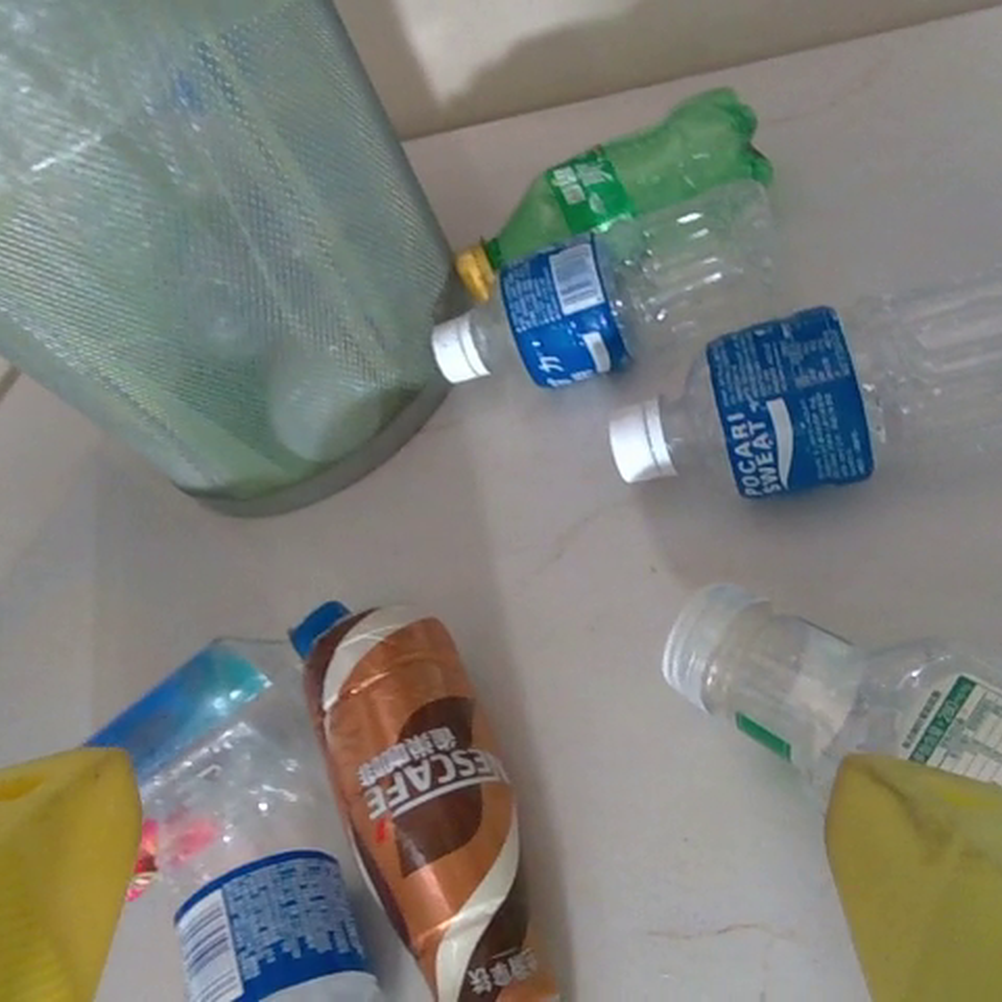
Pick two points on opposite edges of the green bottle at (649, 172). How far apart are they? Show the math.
Physical span ~ 14.9 cm
Edge pixels: (466, 249), (753, 129)
Span in the image = sqrt((753 - 466)**2 + (249 - 129)**2) = 311 px
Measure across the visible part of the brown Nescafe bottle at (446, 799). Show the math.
Physical span ~ 5.2 cm
Edge pixels: (351, 832), (507, 779)
Span in the image = sqrt((507 - 351)**2 + (832 - 779)**2) = 165 px
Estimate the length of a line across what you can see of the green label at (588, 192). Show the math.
Physical span ~ 3.0 cm
Edge pixels: (560, 205), (618, 180)
Span in the image = sqrt((618 - 560)**2 + (205 - 180)**2) = 63 px
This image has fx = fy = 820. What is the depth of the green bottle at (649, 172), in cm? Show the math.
Distance from the camera = focal length * physical span / span in the image = 820 * 14.9 / 311 = 39.3 cm
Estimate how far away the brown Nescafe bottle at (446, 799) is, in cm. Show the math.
Distance from the camera = focal length * physical span / span in the image = 820 * 5.2 / 165 = 25.8 cm
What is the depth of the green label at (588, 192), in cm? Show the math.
Distance from the camera = focal length * physical span / span in the image = 820 * 3.0 / 63 = 39.0 cm
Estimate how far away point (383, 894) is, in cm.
25.2
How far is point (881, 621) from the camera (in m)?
0.277
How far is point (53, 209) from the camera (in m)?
0.284
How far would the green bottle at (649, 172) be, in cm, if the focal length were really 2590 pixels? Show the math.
Distance from the camera = focal length * physical span / span in the image = 2590 * 14.9 / 311 = 124.1 cm
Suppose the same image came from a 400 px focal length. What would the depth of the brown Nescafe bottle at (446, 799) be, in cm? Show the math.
Distance from the camera = focal length * physical span / span in the image = 400 * 5.2 / 165 = 12.6 cm
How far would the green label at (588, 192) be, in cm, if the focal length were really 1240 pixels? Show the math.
Distance from the camera = focal length * physical span / span in the image = 1240 * 3.0 / 63 = 59.0 cm
